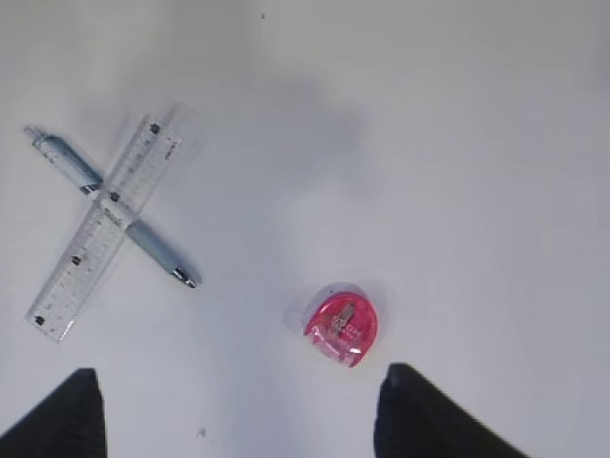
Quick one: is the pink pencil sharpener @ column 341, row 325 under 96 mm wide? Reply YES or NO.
YES
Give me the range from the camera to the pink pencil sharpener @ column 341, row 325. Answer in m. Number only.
0.337
